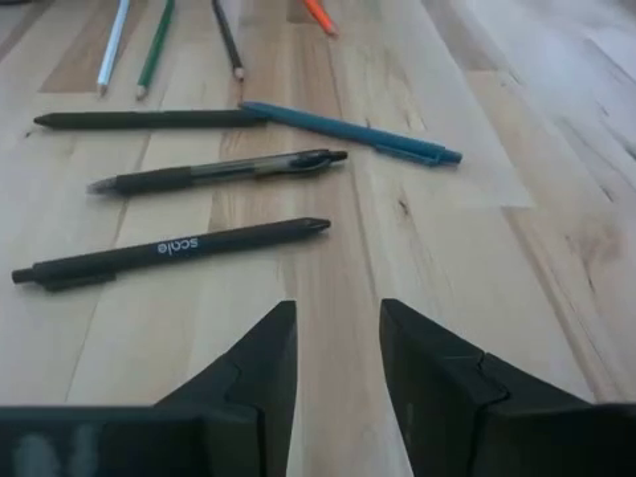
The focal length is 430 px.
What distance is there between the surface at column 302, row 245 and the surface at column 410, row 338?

Around 0.131 metres

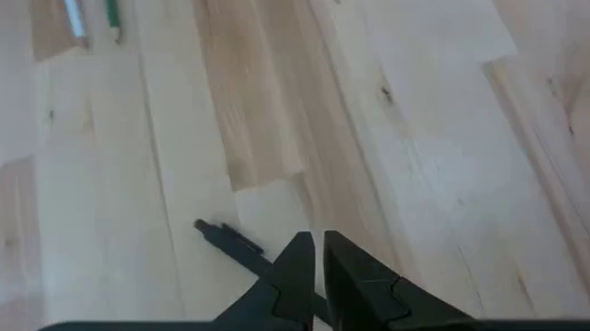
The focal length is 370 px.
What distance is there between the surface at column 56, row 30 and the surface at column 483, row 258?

Around 0.332 metres

